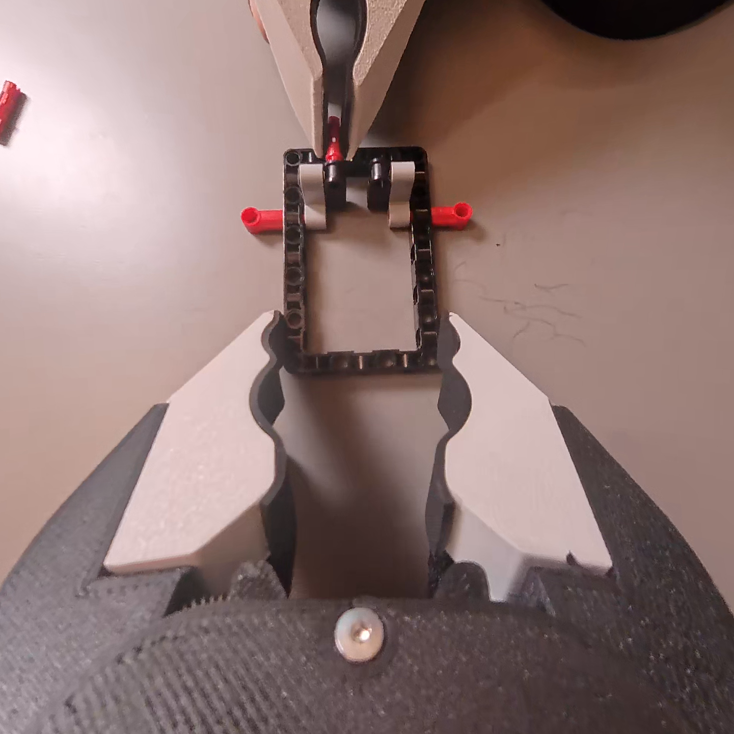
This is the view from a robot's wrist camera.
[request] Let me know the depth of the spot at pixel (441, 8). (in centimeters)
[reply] 17.8 cm.
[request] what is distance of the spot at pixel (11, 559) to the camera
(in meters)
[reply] 0.138 m.
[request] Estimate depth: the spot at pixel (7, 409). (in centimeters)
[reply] 14.5 cm.
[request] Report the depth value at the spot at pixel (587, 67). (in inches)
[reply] 7.0 in.
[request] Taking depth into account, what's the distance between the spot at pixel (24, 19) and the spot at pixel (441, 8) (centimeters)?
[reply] 18.0 cm.
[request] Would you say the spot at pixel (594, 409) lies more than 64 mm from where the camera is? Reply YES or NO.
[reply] YES.
